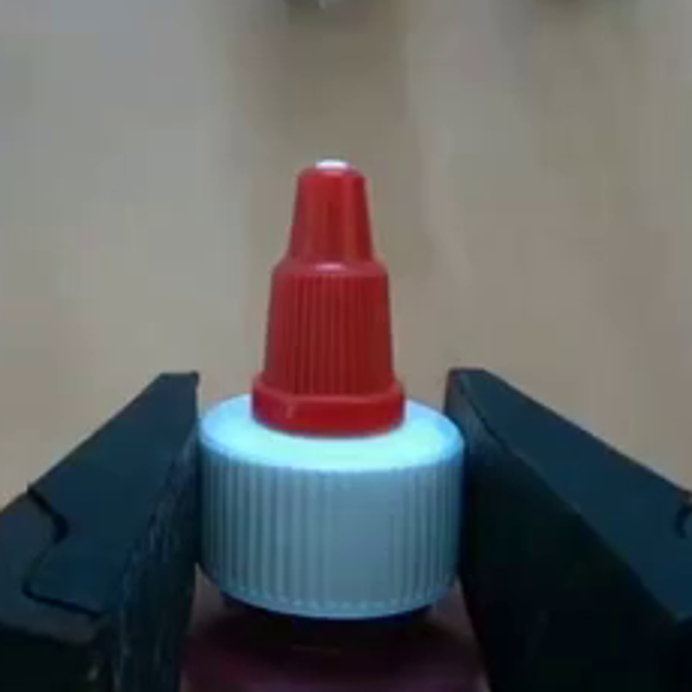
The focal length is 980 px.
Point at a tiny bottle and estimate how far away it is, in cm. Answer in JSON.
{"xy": [332, 678], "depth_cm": 8.6}
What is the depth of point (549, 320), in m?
0.237
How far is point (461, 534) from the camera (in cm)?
9.1
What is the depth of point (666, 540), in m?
0.066
